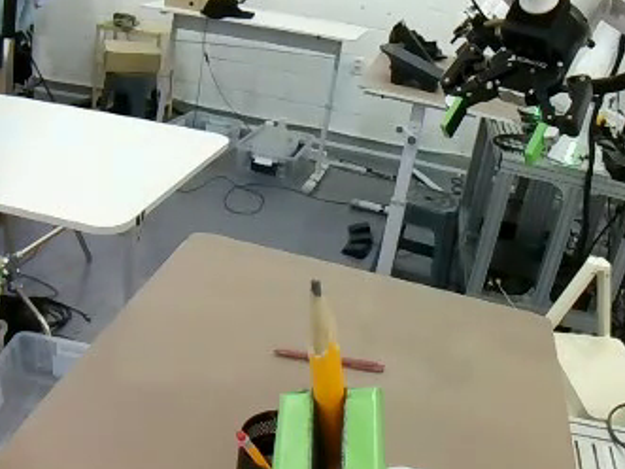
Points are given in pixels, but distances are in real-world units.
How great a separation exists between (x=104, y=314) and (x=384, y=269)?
1117 mm

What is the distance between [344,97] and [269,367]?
148.15 inches

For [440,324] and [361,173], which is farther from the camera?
[361,173]

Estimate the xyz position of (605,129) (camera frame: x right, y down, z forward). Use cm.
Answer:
(128.4, -46.7, 280.3)

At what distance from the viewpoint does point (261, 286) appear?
992mm

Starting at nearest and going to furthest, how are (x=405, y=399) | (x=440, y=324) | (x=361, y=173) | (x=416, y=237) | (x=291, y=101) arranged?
(x=405, y=399), (x=440, y=324), (x=416, y=237), (x=361, y=173), (x=291, y=101)

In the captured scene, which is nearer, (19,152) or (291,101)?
(19,152)

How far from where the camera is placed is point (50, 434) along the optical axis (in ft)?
2.141

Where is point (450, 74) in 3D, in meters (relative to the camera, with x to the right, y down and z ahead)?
(0.145, -0.169, 0.700)

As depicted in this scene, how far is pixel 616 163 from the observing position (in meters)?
2.471

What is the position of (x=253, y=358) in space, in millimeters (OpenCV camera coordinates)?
(-72, 152, 834)

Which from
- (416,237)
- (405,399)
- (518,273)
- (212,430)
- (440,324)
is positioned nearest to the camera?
(212,430)

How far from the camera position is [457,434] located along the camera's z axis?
2.506ft

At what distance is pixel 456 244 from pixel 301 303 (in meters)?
2.010

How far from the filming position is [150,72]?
410.3 cm

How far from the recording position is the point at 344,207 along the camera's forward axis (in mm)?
3675

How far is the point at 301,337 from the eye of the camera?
0.895 metres

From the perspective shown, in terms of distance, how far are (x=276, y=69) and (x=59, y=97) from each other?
1617 mm

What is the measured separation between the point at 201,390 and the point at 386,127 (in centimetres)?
384.0

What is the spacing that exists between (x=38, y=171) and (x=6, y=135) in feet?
0.755

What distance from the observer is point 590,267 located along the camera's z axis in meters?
1.376

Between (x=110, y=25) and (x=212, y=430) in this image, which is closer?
(x=212, y=430)

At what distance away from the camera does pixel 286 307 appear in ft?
3.130
